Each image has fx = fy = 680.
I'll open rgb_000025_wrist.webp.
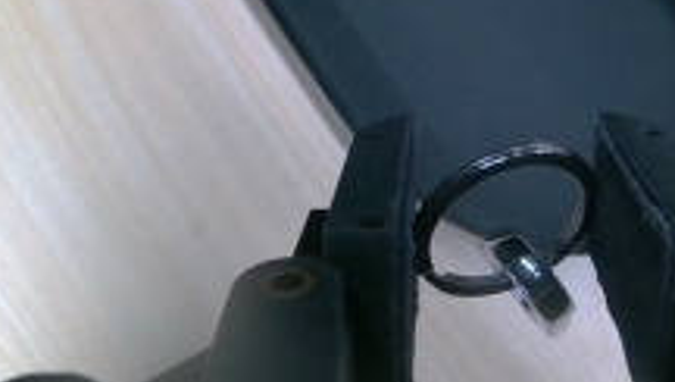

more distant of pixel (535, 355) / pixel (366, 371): pixel (535, 355)
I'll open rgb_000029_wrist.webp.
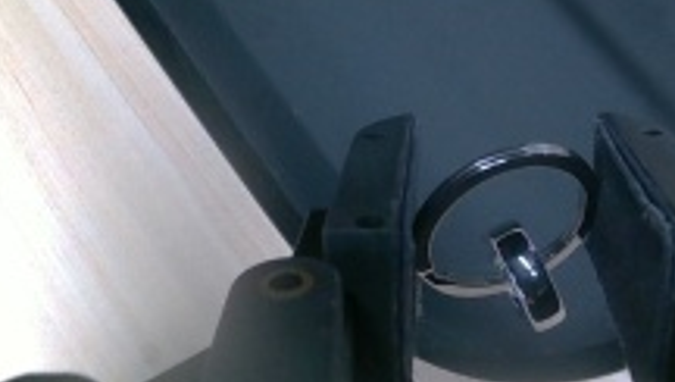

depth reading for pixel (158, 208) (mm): 225
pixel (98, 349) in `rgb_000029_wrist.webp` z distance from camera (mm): 225
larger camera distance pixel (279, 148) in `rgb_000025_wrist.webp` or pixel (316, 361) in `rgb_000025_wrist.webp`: pixel (279, 148) in `rgb_000025_wrist.webp`
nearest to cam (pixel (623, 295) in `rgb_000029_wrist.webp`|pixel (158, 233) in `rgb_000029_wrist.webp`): pixel (623, 295) in `rgb_000029_wrist.webp`
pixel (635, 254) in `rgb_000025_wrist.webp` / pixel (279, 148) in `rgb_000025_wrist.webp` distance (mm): 157
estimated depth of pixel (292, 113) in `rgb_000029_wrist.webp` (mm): 220
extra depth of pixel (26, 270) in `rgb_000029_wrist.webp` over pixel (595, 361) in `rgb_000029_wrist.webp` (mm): 41
